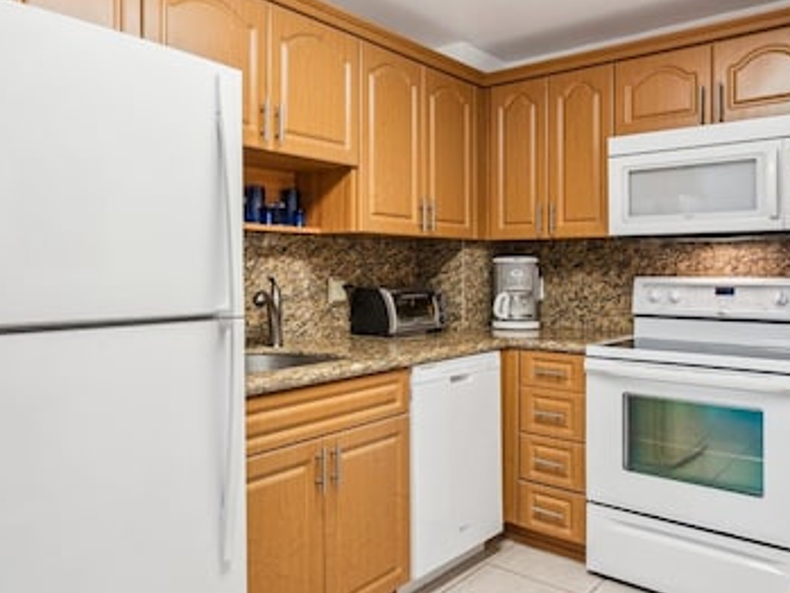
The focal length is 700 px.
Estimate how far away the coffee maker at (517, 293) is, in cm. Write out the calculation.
Edges: (517, 255), (517, 330)
True size ≈ 34.9 cm
Size in pixels = 330 − 255 = 75 px
Depth = focal length × true size / size in pixels = 700 × 34.9 / 75 = 325.7 cm
